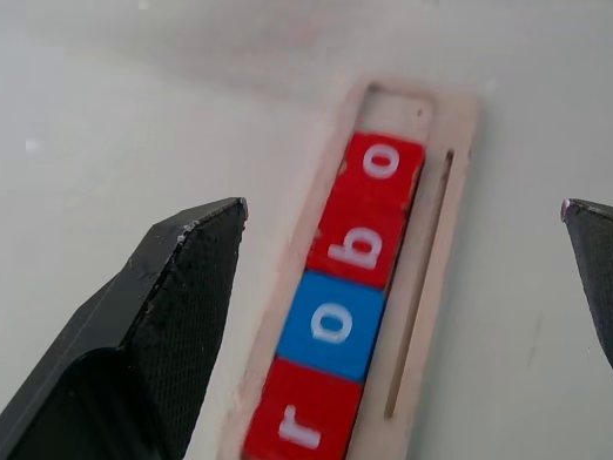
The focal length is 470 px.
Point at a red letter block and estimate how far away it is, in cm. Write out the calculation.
Position in the image: (305, 413)
Opposite edges: (258, 407), (348, 435)
Apparent size = √((348 − 258)² + (435 − 407)²) = 94 px
Real size ≈ 3.0 cm
Depth = focal length × real size / apparent size = 470 × 3.0 / 94 = 15.0 cm
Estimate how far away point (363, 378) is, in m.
0.152
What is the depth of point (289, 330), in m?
0.159
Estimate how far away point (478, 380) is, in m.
0.158
